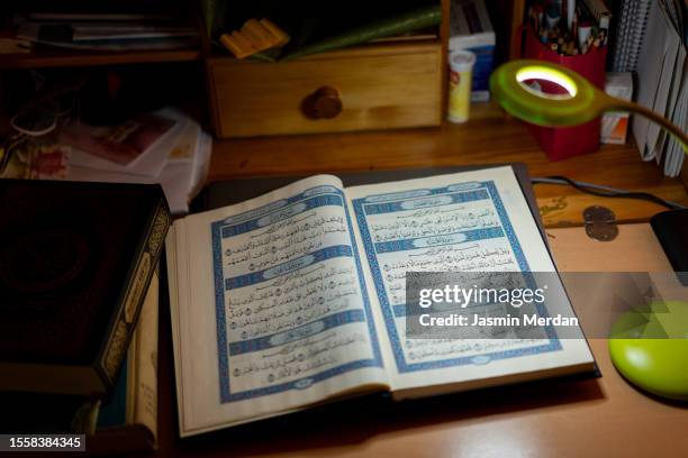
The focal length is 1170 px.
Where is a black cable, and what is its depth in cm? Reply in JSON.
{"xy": [609, 192], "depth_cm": 109.4}
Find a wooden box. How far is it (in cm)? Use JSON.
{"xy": [328, 91], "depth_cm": 114.2}
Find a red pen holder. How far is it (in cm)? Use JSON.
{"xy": [576, 134], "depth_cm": 112.5}
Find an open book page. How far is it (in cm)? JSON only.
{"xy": [270, 308], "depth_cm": 97.2}
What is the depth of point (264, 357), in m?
0.94
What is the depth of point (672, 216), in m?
1.05
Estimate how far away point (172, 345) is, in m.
0.97
